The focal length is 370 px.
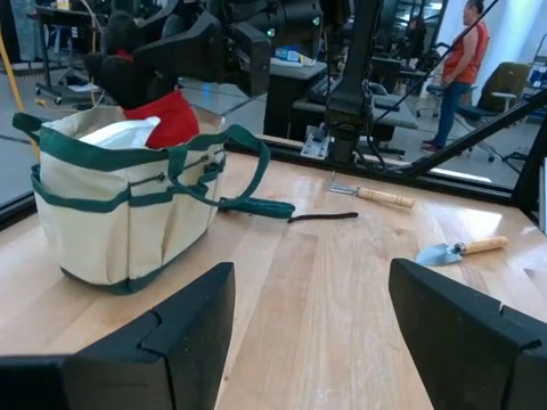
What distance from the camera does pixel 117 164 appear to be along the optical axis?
28.8cm

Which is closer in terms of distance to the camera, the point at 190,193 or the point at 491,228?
the point at 190,193

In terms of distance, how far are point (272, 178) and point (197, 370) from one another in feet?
1.98

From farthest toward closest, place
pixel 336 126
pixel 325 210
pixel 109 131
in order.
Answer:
pixel 336 126
pixel 325 210
pixel 109 131

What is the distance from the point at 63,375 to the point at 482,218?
70.6cm

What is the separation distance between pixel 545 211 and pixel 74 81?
4993mm

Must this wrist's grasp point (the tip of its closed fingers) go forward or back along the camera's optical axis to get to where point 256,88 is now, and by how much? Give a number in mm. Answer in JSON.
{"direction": "forward", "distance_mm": 215}

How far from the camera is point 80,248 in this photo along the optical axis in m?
0.31

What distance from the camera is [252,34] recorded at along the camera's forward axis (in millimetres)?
303

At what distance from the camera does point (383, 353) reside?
0.32 meters

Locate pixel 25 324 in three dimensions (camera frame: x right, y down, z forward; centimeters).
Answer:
(-20.2, 9.7, 29.8)

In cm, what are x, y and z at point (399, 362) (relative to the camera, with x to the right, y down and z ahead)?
(10.8, 13.6, 31.3)

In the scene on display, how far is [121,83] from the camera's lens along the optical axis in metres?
0.33

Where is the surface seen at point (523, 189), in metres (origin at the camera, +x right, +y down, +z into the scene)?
(0.473, -0.029, 0.690)

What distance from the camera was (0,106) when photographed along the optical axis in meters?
3.71

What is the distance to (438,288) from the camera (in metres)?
0.08

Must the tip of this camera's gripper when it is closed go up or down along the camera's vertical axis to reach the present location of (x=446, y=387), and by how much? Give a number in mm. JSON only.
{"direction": "down", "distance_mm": 19}

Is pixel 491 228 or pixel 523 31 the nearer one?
pixel 491 228

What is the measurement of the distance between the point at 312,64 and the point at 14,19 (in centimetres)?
454.3

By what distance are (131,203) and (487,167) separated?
12.871 feet

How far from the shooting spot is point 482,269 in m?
0.47

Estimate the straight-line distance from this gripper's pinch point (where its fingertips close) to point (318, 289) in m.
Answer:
0.29

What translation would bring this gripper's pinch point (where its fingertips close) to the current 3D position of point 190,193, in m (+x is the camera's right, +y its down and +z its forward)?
(-0.087, -0.031, 0.233)

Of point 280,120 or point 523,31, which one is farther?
point 523,31

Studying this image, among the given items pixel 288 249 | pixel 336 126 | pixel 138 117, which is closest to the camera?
pixel 138 117

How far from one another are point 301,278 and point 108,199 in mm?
215

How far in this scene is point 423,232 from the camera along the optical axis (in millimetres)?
549
